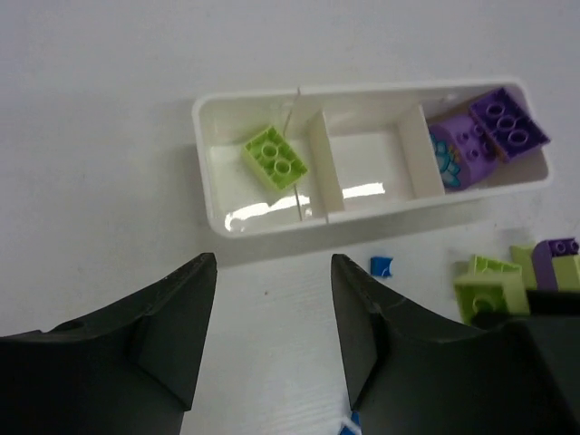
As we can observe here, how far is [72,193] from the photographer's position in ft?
0.846

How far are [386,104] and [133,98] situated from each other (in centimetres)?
20.3

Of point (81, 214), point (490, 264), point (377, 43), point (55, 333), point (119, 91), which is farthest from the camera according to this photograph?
point (377, 43)

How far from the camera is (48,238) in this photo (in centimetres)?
24.8

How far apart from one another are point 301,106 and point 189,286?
18.7 cm

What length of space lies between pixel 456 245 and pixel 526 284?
2.91 inches

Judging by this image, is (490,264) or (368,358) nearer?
(368,358)

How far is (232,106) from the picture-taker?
9.67 inches

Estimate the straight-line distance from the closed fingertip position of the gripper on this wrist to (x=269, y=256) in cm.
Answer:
13.3

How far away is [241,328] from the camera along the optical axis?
10.44 inches

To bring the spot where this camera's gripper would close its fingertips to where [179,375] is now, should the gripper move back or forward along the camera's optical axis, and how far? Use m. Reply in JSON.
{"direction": "back", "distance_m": 0.047}

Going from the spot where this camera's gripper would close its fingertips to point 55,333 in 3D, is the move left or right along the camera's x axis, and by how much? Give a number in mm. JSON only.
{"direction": "left", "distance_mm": 41}

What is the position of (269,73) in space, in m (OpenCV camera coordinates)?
(-0.020, -0.132, 0.315)

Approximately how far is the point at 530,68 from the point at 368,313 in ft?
1.433

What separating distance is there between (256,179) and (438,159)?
15.8 centimetres

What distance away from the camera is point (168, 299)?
0.093 metres

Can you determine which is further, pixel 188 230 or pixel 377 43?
pixel 377 43

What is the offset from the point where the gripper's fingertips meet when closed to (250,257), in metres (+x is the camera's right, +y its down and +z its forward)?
(-0.027, 0.011, 0.128)

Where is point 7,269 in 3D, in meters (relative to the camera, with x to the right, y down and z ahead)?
(-0.194, 0.032, 0.239)

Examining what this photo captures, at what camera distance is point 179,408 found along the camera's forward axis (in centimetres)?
10.3

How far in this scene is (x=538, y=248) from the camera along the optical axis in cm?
30.6

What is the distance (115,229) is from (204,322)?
0.164m

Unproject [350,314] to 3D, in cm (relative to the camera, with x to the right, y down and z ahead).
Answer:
(1.8, 2.8, 11.0)

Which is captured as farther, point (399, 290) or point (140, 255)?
point (399, 290)

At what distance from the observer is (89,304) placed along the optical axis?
0.245 m

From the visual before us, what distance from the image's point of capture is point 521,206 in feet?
1.142

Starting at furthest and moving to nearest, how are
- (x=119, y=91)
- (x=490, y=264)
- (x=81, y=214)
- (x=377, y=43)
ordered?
(x=377, y=43) → (x=490, y=264) → (x=119, y=91) → (x=81, y=214)
